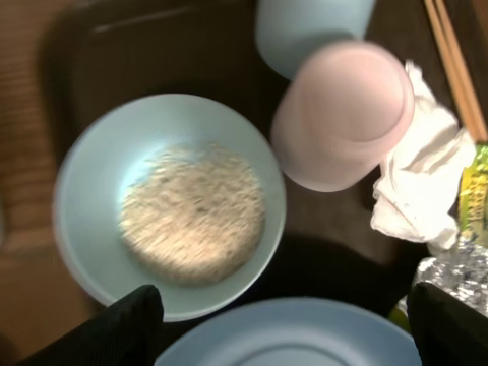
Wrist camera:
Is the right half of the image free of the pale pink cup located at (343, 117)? no
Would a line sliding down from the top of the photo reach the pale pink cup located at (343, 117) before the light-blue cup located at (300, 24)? no
